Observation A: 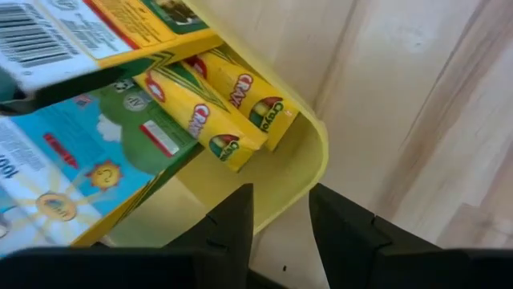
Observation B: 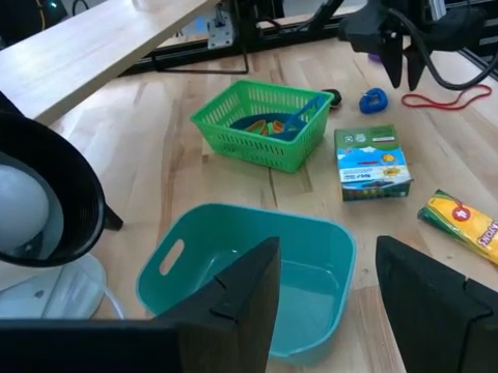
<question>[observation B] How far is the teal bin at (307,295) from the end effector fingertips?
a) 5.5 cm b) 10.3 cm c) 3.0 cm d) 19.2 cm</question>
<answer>d</answer>
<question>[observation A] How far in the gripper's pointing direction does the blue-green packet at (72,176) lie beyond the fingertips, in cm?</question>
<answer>1.2 cm</answer>
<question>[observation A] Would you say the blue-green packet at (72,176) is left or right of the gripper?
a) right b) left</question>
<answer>b</answer>
